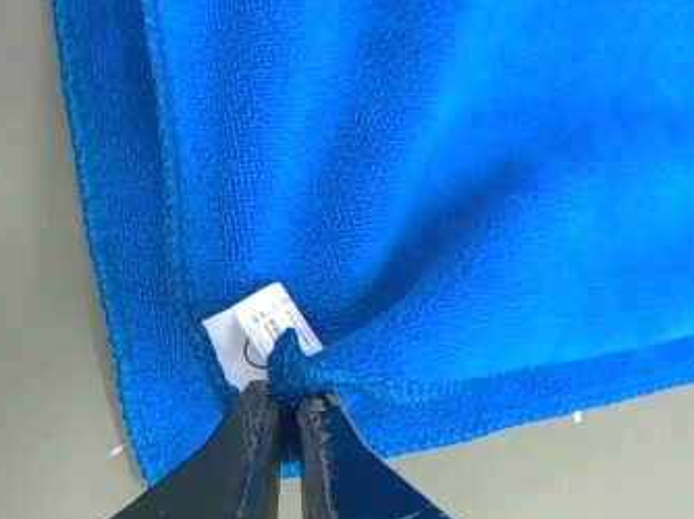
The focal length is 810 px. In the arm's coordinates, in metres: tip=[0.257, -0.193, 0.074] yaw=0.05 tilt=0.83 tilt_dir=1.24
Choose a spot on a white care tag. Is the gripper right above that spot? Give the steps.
White care tag: at (246, 331)
Where the gripper would land: (243, 373)
Error right in the picture ≈ 0.001 m
Error up in the picture ≈ 0.009 m
Picture right, in the arm's axes = (cos(yaw), sin(yaw)) = (cos(0.05), sin(0.05)) = (0.999, 0.050)
Picture up, in the arm's axes = (-sin(yaw), cos(yaw)) = (-0.050, 0.999)
Move = error right · picture right + error up · picture up = 0.001 · (0.999, 0.050) + 0.009 · (-0.050, 0.999) = (0.001, 0.009) m
Goal = tip + move = (0.257, -0.193) + (0.001, 0.009) = (0.258, -0.184) m
Length of the move = √(0.001² + 0.009²) = 0.009 m
Lined up (within 0.02 m)? 0.009 < 0.02, so yes
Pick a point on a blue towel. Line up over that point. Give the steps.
Blue towel: at (551, 86)
Where the gripper would land: (243, 373)
Error right in the picture ≈ 0.098 m
Error up in the picture ≈ 0.068 m
Picture right, in the arm's axes = (cos(yaw), sin(yaw)) = (cos(0.05), sin(0.05)) = (0.999, 0.050)
Picture up, in the arm's axes = (-sin(yaw), cos(yaw)) = (-0.050, 0.999)
Move = error right · picture right + error up · picture up = 0.098 · (0.999, 0.050) + 0.068 · (-0.050, 0.999) = (0.095, 0.073) m
Goal = tip + move = (0.257, -0.193) + (0.095, 0.073) = (0.352, -0.120) m
Length of the move = √(0.095² + 0.073²) = 0.120 m
Lined up before moving (within 0.02 m)? 0.120 ≥ 0.02, so no
